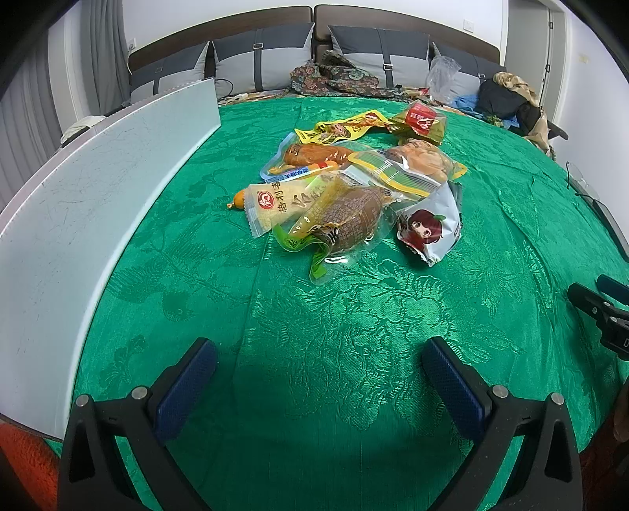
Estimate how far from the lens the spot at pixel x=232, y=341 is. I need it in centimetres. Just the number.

11.5

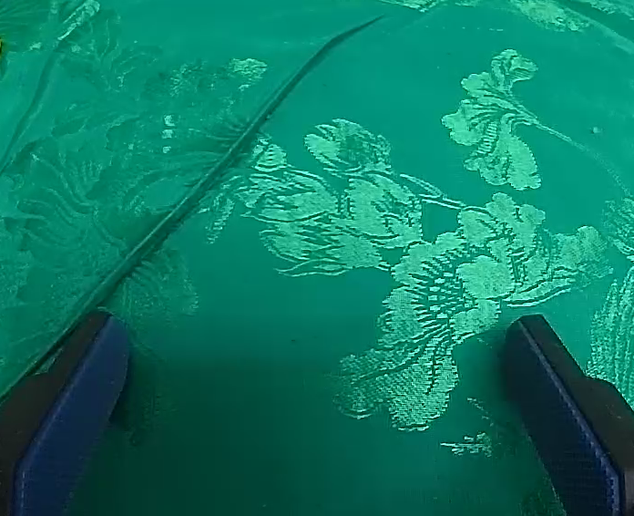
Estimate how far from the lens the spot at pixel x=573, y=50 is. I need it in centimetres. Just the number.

17.0

